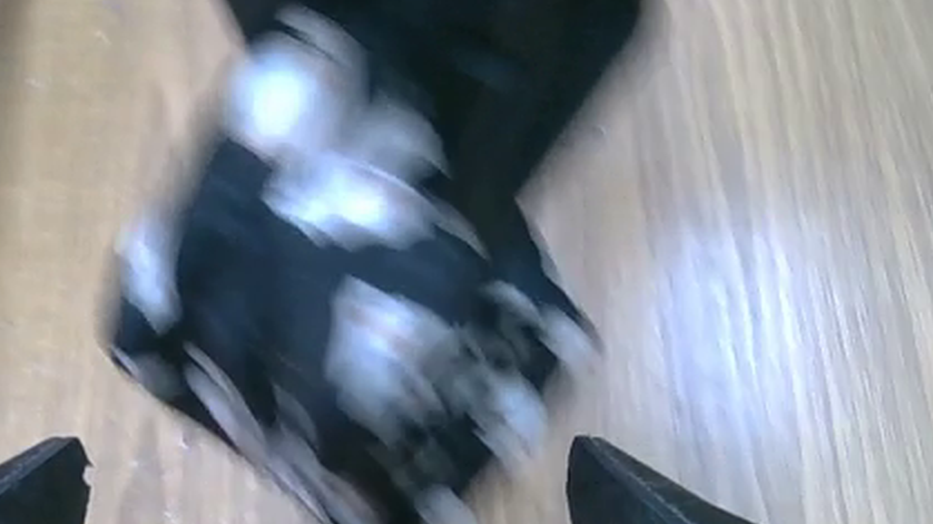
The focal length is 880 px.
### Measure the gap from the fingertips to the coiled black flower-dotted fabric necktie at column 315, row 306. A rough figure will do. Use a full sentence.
Distance from the claw tips to the coiled black flower-dotted fabric necktie at column 315, row 306 is estimated at 3 centimeters.

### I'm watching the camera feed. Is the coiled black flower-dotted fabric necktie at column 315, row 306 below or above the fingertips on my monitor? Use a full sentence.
In the photo, the coiled black flower-dotted fabric necktie at column 315, row 306 is above the fingertips.

